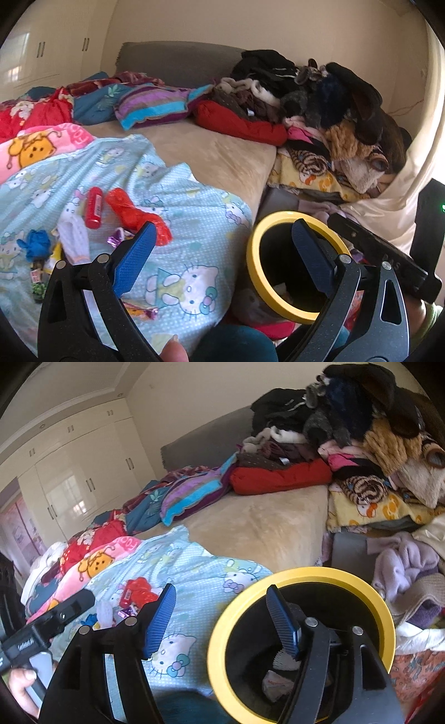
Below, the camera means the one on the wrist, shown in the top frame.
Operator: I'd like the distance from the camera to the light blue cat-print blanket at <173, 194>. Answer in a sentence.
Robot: It's about 36.3 centimetres away.
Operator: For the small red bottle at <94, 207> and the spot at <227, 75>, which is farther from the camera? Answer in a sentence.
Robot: I think the spot at <227, 75>.
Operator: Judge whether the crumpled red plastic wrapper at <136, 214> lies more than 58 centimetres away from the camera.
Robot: No
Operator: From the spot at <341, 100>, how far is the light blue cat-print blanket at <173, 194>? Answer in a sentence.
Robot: They're about 92.1 centimetres apart.
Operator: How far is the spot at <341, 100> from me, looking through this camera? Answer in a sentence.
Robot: I'd say 68.2 centimetres.
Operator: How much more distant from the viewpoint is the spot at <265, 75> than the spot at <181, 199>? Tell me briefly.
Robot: Something like 51.0 centimetres.
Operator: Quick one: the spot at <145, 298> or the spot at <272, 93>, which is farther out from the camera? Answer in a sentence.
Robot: The spot at <272, 93> is farther.
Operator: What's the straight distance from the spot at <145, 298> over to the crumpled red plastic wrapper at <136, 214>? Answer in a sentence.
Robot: I'd say 13.5 centimetres.
